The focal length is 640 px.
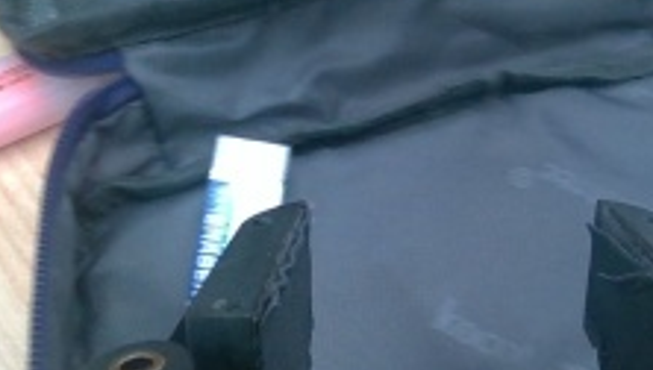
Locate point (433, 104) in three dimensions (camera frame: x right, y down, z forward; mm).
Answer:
(31, -23, 182)

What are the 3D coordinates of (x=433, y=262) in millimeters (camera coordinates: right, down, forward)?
(27, 19, 156)

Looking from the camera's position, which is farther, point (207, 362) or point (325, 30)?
point (325, 30)

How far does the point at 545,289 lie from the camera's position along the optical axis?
149mm

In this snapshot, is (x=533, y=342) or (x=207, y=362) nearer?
(x=207, y=362)

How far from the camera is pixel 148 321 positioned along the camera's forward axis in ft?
0.503

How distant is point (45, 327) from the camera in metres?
0.123

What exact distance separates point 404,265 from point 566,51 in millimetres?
88

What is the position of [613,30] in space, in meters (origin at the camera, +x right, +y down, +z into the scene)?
(0.088, -0.048, 0.190)

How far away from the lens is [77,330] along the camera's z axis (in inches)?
5.90

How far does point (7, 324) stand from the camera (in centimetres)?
16.7

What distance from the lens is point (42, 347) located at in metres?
0.119

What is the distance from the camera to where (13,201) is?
18.7cm

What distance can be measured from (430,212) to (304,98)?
1.94 inches

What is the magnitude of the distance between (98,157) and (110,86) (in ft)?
0.061

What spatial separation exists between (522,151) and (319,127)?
0.056 meters

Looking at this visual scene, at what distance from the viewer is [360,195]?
0.169 meters

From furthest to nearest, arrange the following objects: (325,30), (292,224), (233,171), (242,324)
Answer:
(325,30), (233,171), (292,224), (242,324)

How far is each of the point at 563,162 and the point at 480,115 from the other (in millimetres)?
27

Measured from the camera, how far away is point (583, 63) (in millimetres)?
187

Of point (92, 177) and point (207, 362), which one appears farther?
point (92, 177)

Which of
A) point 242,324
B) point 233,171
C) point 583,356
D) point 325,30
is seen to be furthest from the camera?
point 325,30

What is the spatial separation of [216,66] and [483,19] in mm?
78
